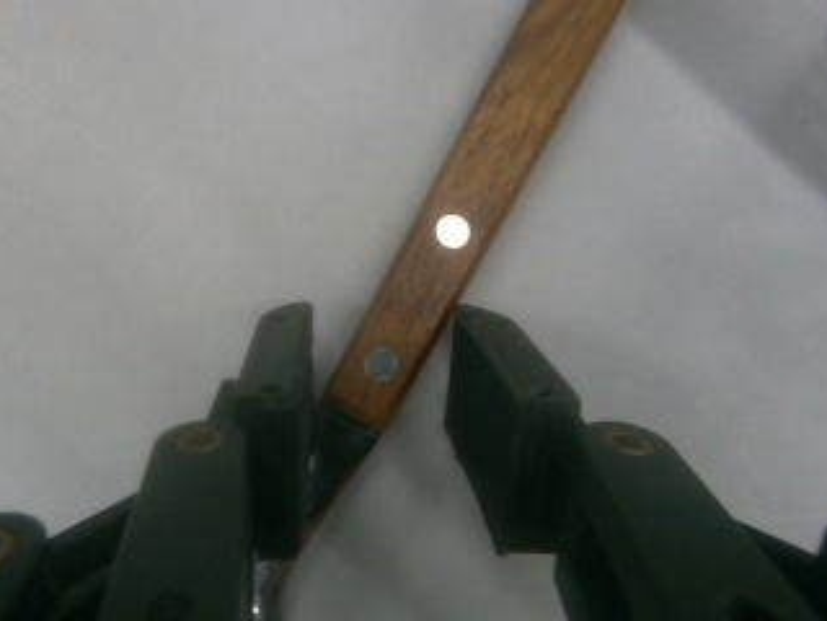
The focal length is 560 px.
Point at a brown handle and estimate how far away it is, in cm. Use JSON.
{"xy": [564, 27], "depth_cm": 8.4}
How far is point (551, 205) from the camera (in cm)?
11.2
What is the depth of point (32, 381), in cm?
11.5
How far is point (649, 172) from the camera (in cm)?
11.1
